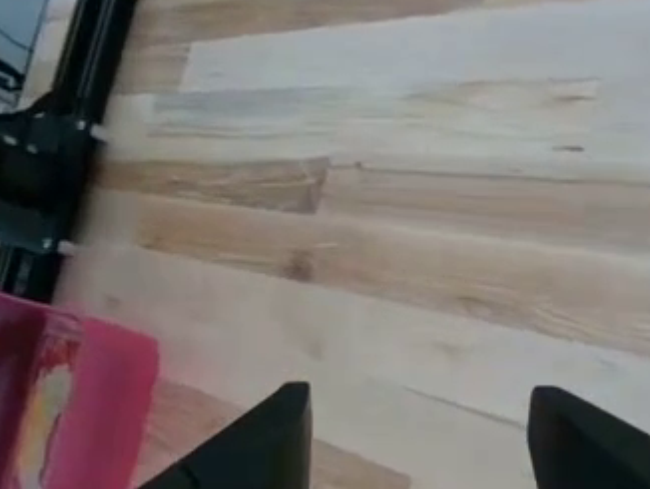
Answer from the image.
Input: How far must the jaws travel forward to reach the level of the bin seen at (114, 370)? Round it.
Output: Approx. 31 centimetres.
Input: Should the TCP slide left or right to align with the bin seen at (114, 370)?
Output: Easy: left.
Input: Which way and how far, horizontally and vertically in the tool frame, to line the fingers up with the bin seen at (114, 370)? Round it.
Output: Move the gripper 18 centimetres to the left and 15 centimetres down.
